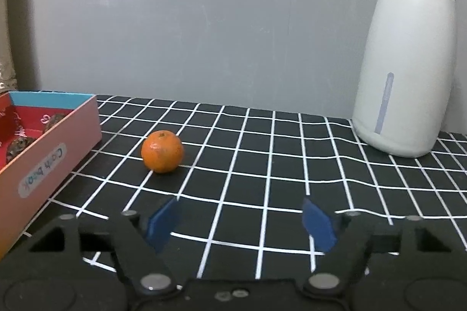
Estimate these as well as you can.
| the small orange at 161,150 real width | 0.041 metres. |
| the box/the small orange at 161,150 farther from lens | The box. |
